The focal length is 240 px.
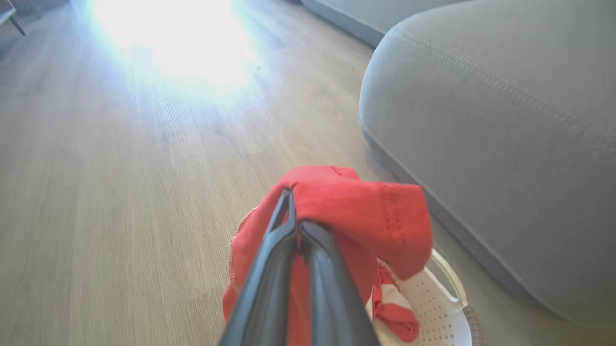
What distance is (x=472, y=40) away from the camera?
366 millimetres

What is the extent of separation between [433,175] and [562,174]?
0.19m

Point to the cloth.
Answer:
(358, 201)

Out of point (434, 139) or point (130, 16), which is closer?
point (434, 139)

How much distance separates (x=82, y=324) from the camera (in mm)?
445

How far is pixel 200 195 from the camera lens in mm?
633

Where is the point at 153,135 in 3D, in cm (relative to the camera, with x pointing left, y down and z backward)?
(53.1, -10.6, -80.3)

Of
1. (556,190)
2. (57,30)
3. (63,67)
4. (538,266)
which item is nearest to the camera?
(556,190)

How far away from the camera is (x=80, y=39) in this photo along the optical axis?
145.5cm

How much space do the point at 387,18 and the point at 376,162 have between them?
23.76 inches

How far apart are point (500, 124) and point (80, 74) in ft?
5.51

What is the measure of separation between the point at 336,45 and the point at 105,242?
1.20m

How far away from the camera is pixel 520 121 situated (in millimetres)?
294

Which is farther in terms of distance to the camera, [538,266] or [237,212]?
[237,212]

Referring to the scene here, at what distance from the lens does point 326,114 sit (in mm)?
838

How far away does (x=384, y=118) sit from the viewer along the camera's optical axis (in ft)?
1.66

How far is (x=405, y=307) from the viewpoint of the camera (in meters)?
0.40

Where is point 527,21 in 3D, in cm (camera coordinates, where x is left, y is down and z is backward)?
(-36.7, -24.0, -36.7)
